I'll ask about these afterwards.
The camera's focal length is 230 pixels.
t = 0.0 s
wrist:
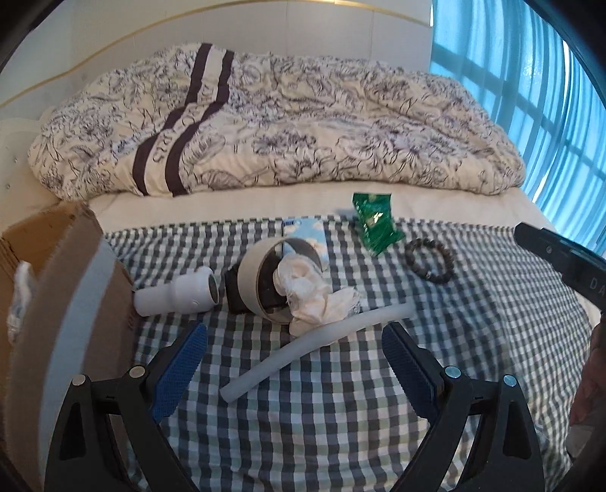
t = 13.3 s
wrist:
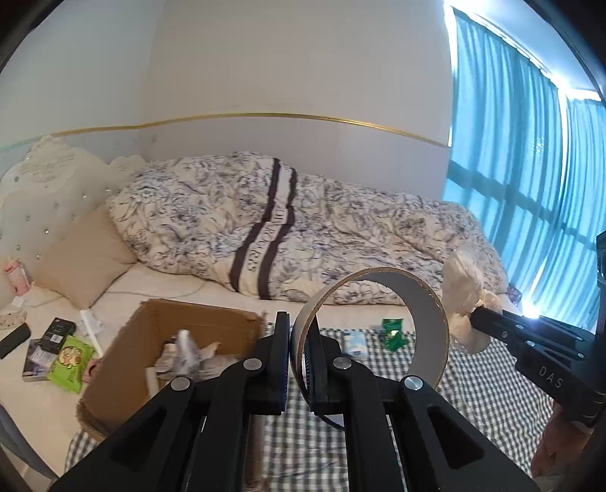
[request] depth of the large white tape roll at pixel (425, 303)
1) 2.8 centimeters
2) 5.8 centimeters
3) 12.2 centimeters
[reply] 3
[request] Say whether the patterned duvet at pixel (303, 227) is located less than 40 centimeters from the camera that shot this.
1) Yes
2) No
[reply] 2
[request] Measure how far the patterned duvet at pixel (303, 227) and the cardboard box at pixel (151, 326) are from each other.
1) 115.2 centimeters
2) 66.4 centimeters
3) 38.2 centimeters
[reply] 2
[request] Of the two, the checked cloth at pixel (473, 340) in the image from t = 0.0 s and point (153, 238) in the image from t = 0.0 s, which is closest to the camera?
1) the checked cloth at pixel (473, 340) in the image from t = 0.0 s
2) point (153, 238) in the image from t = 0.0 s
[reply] 1
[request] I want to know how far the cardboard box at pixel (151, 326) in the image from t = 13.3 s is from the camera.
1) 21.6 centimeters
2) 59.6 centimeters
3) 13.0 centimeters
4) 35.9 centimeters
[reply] 4
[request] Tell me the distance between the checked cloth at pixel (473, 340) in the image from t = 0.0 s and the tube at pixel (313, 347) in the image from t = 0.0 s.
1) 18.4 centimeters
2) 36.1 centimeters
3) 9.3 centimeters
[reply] 1
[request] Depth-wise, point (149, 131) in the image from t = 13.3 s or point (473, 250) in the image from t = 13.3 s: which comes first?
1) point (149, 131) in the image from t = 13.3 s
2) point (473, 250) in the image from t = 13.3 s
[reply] 2
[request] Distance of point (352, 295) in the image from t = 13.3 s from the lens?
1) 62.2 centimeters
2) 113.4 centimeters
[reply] 1
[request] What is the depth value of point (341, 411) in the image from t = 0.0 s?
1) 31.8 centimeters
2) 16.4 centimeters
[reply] 2
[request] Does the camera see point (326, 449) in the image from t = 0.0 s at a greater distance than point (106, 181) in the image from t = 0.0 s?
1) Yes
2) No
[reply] 2
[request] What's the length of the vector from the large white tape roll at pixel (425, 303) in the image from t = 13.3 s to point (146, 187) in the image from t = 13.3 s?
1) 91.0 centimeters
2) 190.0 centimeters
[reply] 1
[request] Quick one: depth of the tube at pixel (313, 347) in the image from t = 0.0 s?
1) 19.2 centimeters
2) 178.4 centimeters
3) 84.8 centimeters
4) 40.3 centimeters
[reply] 1
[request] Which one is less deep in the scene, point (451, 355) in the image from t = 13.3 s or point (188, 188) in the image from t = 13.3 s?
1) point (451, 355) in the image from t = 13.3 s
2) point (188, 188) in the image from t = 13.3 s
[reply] 1
